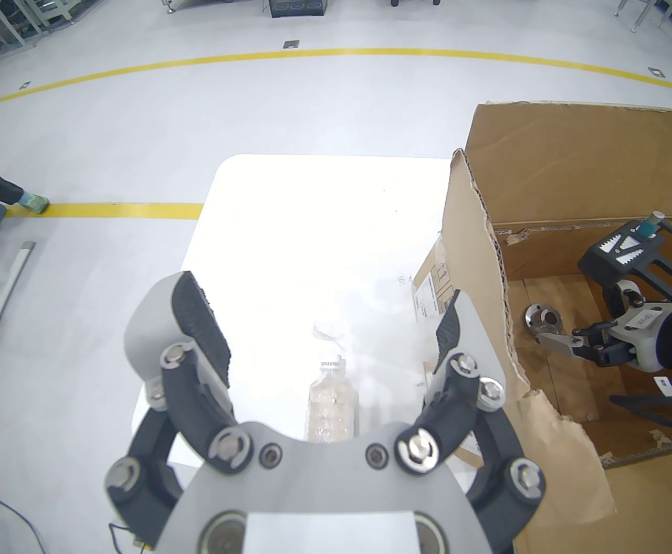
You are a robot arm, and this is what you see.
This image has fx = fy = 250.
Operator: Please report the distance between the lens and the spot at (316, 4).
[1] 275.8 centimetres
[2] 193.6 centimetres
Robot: 2
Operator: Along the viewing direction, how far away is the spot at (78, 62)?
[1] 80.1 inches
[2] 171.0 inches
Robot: 1
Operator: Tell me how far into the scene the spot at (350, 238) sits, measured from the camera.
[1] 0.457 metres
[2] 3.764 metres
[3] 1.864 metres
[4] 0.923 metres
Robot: 1
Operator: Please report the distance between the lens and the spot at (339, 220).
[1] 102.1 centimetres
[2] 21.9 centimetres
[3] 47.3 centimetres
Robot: 3
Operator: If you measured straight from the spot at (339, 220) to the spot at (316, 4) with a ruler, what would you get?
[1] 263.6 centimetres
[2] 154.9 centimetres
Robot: 1
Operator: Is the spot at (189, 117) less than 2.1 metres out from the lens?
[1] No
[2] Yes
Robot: 2
